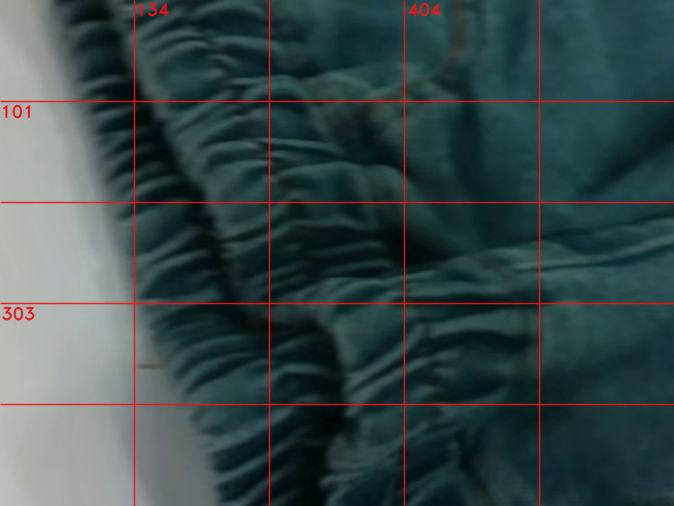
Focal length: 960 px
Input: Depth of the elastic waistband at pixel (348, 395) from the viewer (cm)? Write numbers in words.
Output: Twenty centimetres.
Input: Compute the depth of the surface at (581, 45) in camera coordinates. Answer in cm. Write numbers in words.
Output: Twenty-nine centimetres.
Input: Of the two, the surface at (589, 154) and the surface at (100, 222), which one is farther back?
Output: The surface at (589, 154).
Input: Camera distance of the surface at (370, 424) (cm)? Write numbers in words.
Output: Twenty centimetres.
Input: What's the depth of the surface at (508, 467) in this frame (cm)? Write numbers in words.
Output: Twenty-two centimetres.
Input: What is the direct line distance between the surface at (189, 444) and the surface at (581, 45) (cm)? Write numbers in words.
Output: Seventeen centimetres.
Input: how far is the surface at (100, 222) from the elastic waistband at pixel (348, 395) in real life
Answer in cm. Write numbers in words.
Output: Seven centimetres.
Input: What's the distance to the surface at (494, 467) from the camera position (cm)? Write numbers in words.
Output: Twenty-two centimetres.
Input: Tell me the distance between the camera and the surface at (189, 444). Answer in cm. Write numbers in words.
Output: Twenty-one centimetres.
